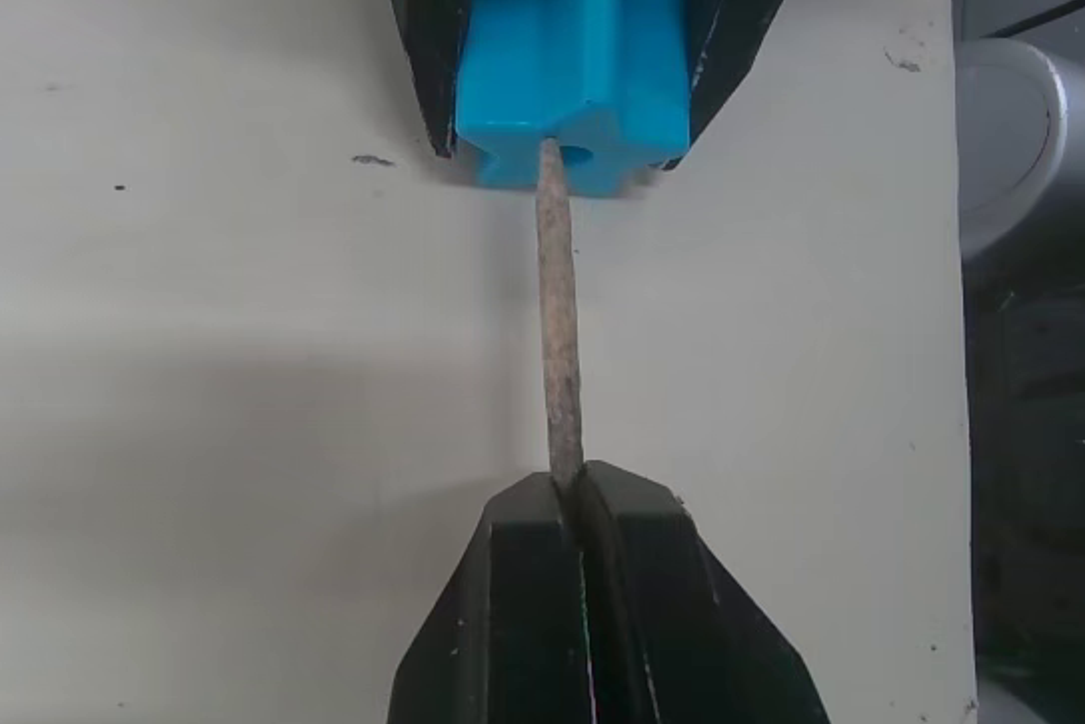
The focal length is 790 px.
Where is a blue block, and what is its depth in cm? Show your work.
Pixel: (572, 59)
Edges: (460, 70), (686, 70)
Apparent size = 686 - 460 = 226 px
Physical size: about 2.8 cm
Distance from the camera = focal length * physical size / apparent size = 790 * 2.8 / 226 = 9.8 cm
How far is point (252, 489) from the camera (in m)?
0.101
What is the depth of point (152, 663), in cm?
9.7
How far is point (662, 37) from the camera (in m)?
0.097
